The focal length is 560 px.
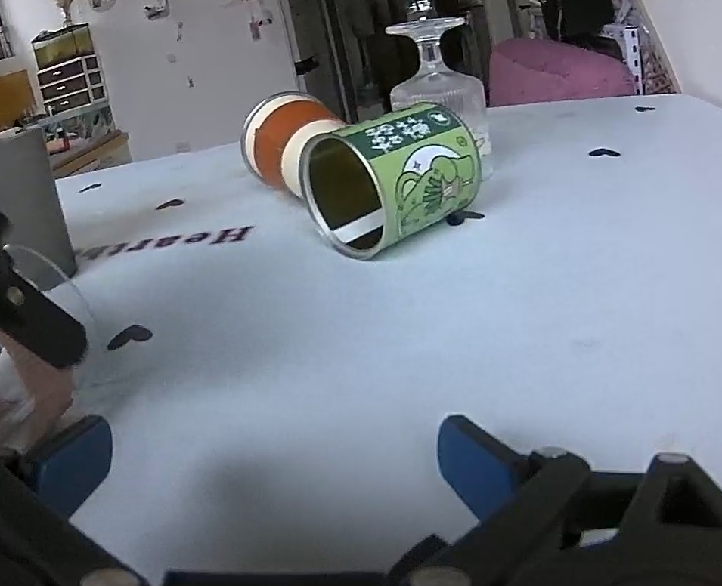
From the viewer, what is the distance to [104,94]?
2698mm

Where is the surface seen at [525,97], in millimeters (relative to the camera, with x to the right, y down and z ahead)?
(319, -364, 985)

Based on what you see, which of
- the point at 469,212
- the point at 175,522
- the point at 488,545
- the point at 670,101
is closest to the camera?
the point at 488,545

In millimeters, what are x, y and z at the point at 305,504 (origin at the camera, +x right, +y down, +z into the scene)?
(-15, 62, 155)

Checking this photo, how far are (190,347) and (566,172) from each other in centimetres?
28.7

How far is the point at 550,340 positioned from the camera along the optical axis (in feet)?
0.689

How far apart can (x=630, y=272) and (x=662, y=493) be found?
19.4 cm

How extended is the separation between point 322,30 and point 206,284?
3373mm

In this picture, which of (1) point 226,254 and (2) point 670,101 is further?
(2) point 670,101

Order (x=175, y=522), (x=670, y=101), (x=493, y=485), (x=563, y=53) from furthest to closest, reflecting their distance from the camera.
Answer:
(x=563, y=53) > (x=670, y=101) > (x=175, y=522) > (x=493, y=485)

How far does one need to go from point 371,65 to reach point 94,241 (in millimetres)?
4031

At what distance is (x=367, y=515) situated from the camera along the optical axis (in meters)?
0.149

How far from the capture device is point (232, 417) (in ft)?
0.647

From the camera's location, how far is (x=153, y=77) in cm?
265.7

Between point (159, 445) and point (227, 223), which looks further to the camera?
point (227, 223)

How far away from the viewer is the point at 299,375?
8.47 inches

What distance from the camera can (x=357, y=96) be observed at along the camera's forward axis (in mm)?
3911

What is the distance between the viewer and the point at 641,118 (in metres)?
0.491

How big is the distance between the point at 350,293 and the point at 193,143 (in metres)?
2.816

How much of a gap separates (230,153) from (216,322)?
0.400 meters

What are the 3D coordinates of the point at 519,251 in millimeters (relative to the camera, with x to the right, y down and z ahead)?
(82, -21, 282)

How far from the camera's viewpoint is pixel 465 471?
0.117 m

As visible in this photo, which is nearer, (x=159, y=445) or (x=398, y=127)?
(x=159, y=445)
